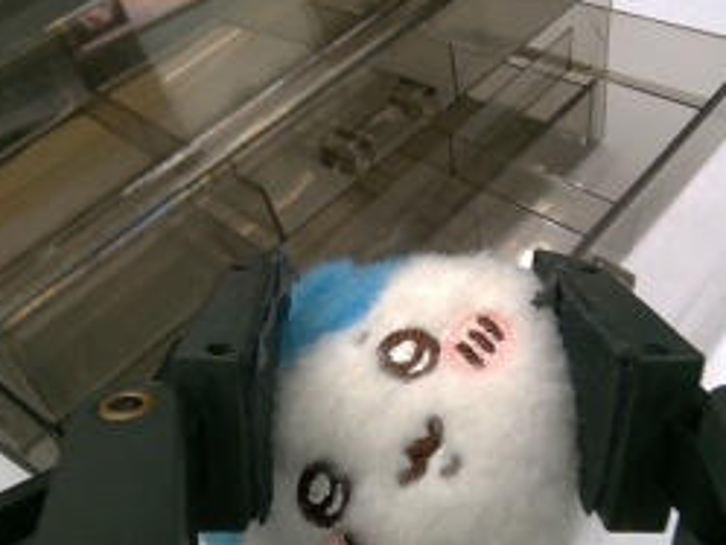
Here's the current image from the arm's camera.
In three-dimensional space, how far apart are the spot at [65, 470] and the spot at [348, 435]? No need to be exact.
Answer: Somewhere around 4cm.
Now determine: the plush toy located at [412, 459] or the spot at [709, 42], which is farther from the camera?
Answer: The spot at [709, 42] is further away.
